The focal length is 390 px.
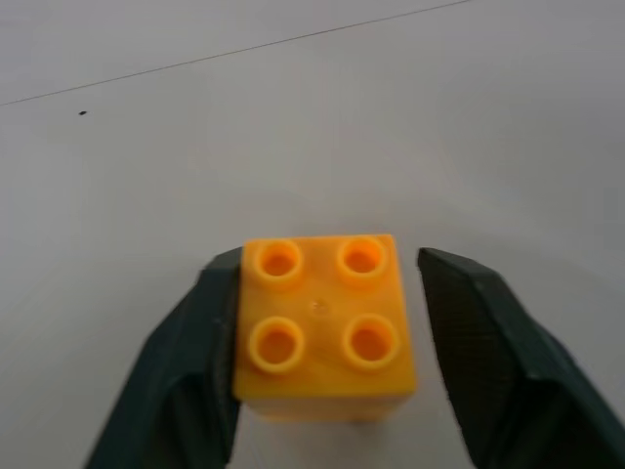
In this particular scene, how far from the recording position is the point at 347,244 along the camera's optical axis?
3.27 inches

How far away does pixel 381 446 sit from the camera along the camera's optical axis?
0.08 m

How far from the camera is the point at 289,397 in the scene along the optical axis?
7.0 cm

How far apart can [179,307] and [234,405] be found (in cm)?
2.1

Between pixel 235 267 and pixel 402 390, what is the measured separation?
4.0cm

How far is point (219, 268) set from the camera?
0.08 metres

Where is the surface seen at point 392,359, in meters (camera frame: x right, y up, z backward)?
(0.014, -0.023, -0.070)

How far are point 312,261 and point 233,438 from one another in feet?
0.12

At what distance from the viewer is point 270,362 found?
73 mm

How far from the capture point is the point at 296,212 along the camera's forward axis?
13.7 cm

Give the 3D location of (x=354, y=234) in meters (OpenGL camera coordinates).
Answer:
(0.014, 0.000, -0.130)

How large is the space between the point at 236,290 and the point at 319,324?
0.72 inches

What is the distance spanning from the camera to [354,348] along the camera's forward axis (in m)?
0.07

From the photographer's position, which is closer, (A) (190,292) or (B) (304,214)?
(A) (190,292)

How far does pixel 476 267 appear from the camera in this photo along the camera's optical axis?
83 mm

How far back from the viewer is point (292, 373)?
2.81 inches

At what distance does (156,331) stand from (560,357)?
67mm

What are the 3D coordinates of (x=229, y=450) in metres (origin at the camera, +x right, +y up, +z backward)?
(-0.015, -0.038, -0.067)

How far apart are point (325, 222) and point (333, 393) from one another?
0.07 metres

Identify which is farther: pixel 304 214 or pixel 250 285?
pixel 304 214
